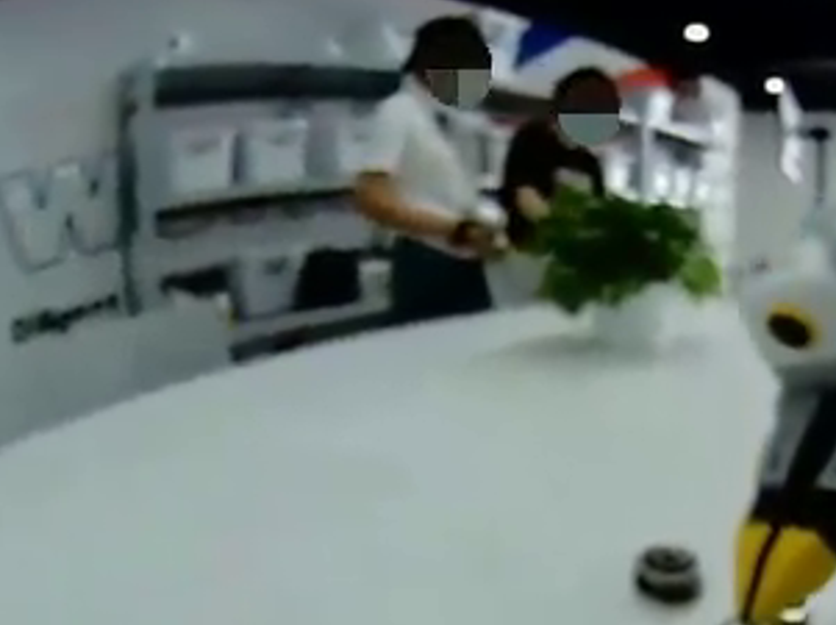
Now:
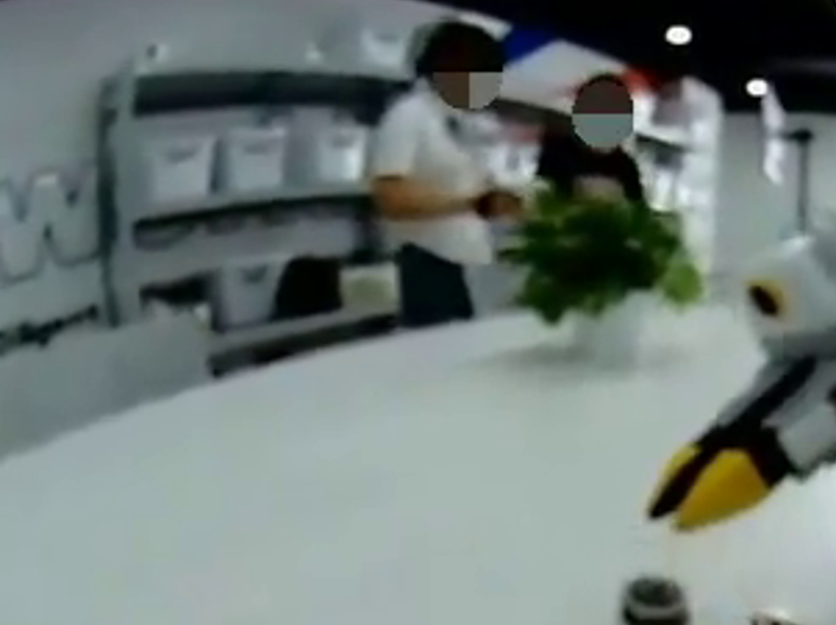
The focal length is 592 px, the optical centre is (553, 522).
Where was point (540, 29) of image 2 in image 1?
[558, 26]
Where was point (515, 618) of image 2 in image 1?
[531, 585]
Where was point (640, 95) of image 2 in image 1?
[657, 93]
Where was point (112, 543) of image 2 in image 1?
[134, 516]
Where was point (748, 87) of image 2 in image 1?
[765, 85]
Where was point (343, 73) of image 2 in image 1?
[361, 68]
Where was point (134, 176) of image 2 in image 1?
[155, 167]
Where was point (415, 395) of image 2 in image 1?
[435, 381]
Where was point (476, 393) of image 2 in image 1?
[495, 379]
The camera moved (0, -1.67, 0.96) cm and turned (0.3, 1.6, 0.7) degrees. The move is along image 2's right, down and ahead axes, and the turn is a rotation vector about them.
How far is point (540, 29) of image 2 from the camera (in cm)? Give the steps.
In image 1: (558, 26)
Lens distortion: too large to triangulate
Estimated depth ≈ 283.4 cm
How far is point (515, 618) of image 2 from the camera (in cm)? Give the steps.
In image 1: (531, 585)
Lens distortion: small
Without the rotation = (531, 585) rotated by (-0.3, -1.6, -0.7) degrees = (515, 589)
Parallax in y = 589 − 618 = -29 px
Pixels from centre = 589 − 522 = 67 px
Depth = (focal length × move down − pixels from centre × move ahead) ÷ parallax = (592 × (-1.67) − 67 × 0.96) ÷ (-29) = (-988.64 − 64.32) ÷ (-29) = -1052.96 ÷ (-29) = 36.3 cm
